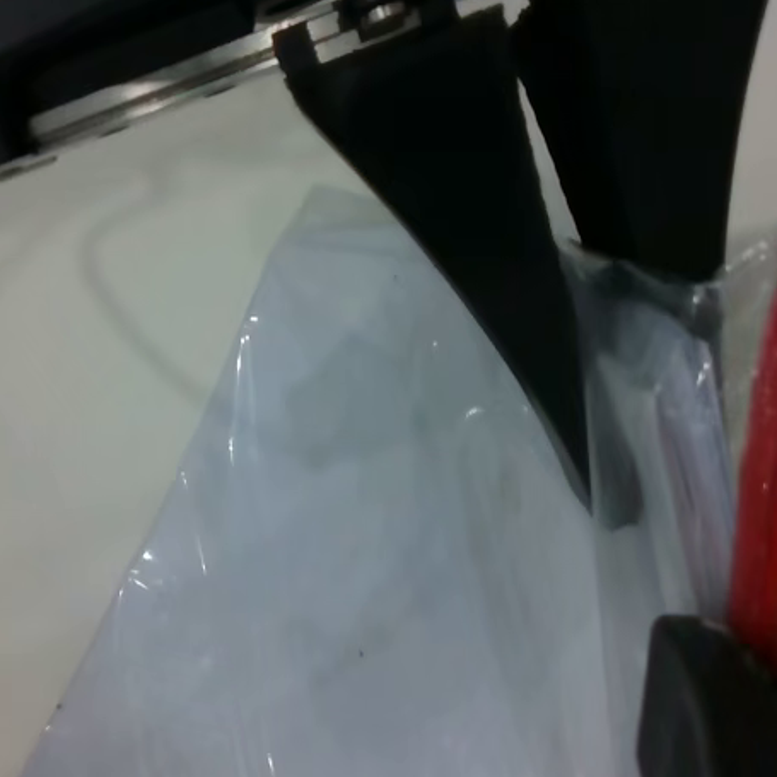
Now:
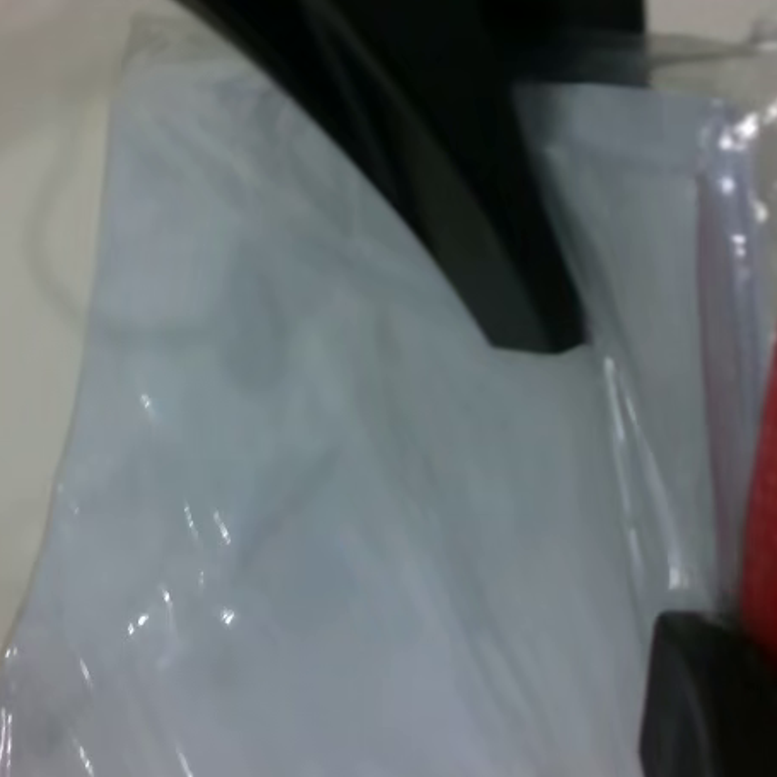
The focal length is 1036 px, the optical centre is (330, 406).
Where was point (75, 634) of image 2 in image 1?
[149, 697]
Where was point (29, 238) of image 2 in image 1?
[119, 293]
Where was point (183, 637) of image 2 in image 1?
[259, 709]
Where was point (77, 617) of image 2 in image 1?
[151, 680]
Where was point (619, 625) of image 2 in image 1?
hidden
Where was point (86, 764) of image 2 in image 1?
out of view
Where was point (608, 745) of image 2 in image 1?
out of view
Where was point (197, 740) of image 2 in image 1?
out of view
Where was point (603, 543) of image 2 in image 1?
hidden
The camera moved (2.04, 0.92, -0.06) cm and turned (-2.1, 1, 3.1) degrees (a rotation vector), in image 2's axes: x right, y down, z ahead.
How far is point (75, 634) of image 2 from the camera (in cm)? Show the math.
Same point in image 1: (149, 697)
Lens distortion: small
With the camera's turn undone = (149, 697) rotated by (2.1, -1, -3.1) degrees = (147, 667)
Shift in x = 147 - 75 = 72 px
Pixels from centre = 147 - 330 = -183 px
Depth = (focal length * move right - pixels from centre * move ahead) / shift = (1036 * 2.04 - (-183) * (-0.06)) / 72 = (2113.44 - 10.98) / 72 = 2102.46 / 72 = 29.2 cm
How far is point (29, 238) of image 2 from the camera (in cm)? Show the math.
Same point in image 1: (119, 293)
Lens distortion: small
With the camera's turn undone = (119, 293) rotated by (2.1, -1, -3.1) degrees = (92, 266)
Shift in x = 92 - 29 = 63 px
Pixels from centre = 92 - 330 = -238 px
Depth = (focal length * move right - pixels from centre * move ahead) / shift = (1036 * 2.04 - (-238) * (-0.06)) / 63 = (2113.44 - 14.28) / 63 = 2099.16 / 63 = 33.3 cm
